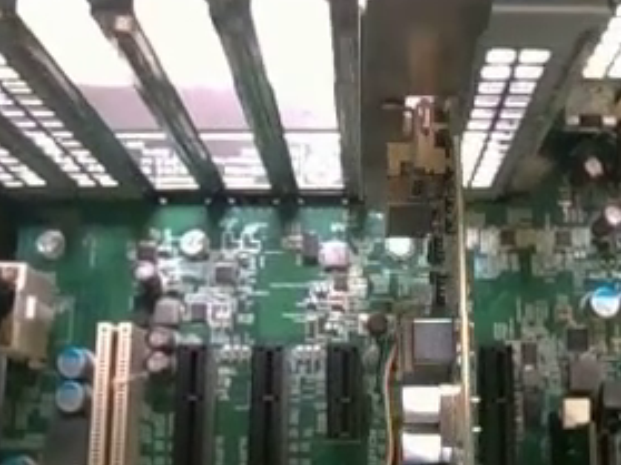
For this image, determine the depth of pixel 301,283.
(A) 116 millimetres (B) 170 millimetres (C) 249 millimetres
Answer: C
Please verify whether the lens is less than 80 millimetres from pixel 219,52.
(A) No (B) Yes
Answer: A
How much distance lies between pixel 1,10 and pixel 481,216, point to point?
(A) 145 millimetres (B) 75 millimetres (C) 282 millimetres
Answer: A
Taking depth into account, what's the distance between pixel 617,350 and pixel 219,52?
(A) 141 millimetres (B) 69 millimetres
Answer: A
